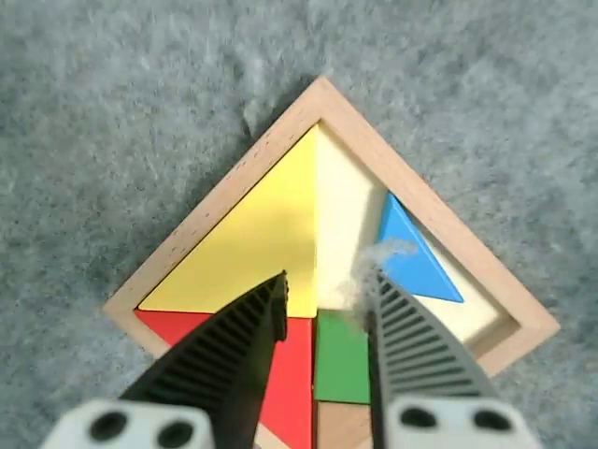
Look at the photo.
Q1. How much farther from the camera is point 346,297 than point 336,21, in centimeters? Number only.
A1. 2.2

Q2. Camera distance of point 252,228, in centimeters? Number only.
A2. 14.9

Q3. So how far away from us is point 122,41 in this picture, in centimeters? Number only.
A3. 14.4

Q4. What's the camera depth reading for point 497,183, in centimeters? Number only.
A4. 14.5

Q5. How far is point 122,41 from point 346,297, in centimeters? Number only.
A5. 11.9

